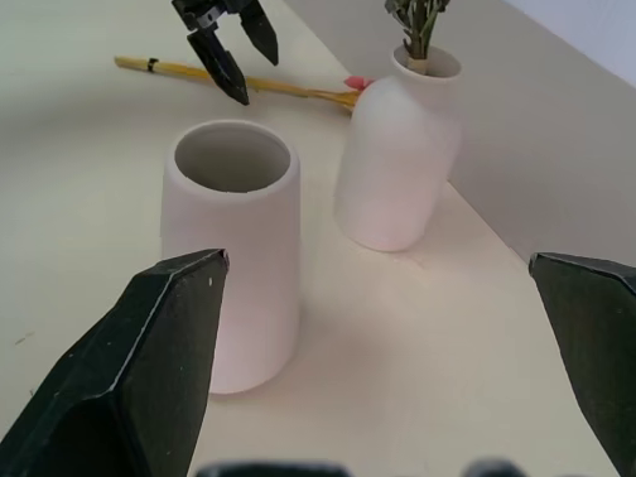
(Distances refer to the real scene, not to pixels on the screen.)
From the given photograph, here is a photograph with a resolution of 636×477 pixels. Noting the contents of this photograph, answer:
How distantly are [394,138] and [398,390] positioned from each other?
15.4 cm

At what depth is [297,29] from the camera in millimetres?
617

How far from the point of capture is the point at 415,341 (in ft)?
1.058

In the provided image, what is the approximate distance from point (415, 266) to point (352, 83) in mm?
244

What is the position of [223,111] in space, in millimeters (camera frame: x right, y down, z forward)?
(-87, -119, 463)

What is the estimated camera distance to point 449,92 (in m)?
0.303

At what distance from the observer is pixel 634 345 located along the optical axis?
0.070 meters

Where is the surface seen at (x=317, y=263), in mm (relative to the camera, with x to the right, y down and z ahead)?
(0, 17, 360)

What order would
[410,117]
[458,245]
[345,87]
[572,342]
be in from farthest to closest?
[345,87] > [458,245] > [410,117] > [572,342]

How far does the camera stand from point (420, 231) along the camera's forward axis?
1.228 feet

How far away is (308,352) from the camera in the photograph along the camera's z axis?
11.93 inches

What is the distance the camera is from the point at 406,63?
31.2 centimetres

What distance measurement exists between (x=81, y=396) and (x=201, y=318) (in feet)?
0.101

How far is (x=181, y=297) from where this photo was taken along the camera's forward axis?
78 millimetres

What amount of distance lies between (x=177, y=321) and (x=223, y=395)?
0.215 m

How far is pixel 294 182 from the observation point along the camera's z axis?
0.206 metres

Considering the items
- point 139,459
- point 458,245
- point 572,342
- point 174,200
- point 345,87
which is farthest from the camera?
point 345,87

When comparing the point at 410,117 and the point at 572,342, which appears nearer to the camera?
the point at 572,342

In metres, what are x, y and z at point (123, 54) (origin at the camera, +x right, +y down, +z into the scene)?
(-0.198, -0.188, 0.506)

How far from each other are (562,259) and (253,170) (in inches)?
6.75

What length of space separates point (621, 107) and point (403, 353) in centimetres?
54.0

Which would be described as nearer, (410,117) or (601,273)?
(601,273)
